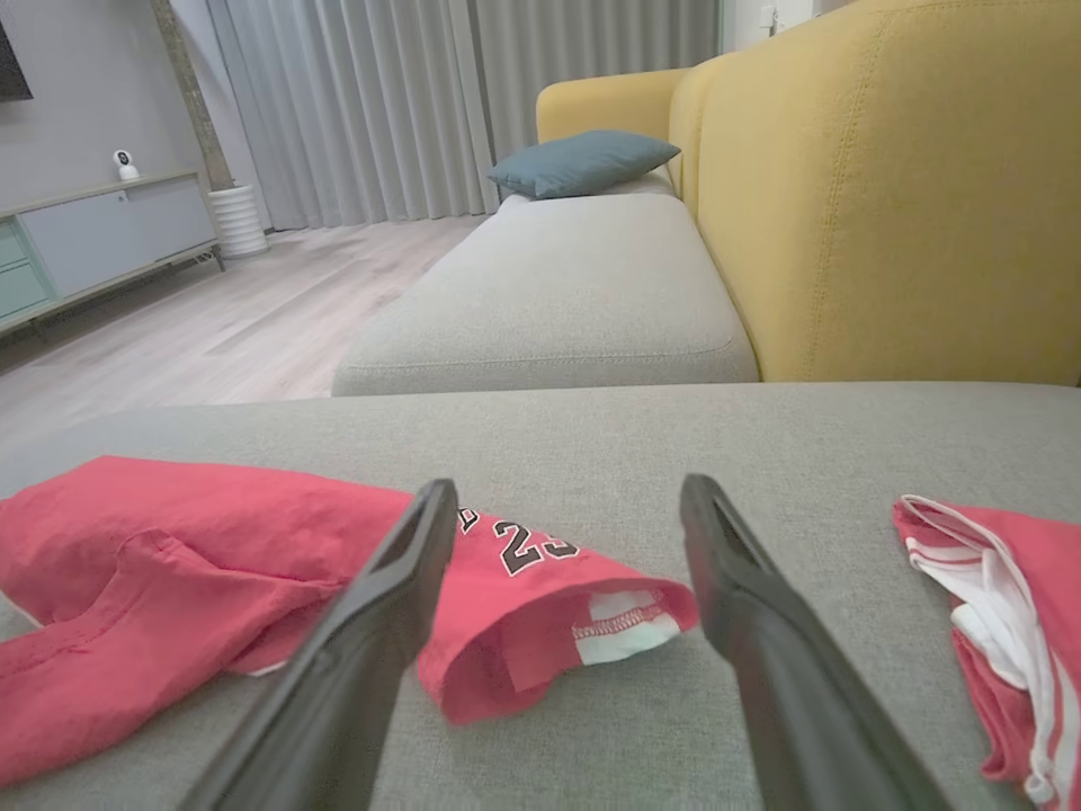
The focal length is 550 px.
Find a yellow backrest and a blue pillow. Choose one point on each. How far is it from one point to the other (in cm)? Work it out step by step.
Yellow backrest: at (932, 133), depth ≈ 45.7 cm
Blue pillow: at (572, 167), depth ≈ 160.7 cm
Difference in the image plane ≈ 62.3 cm
Depth difference = 160.7 - 45.7 = 115.0 cm
Straight-line distance = √(difference in the image plane² + depth difference²) = √(62.3² + 115.0²) = 130.8 cm
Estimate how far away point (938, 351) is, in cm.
54.8
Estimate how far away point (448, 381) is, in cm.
69.3
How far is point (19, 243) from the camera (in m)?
1.899
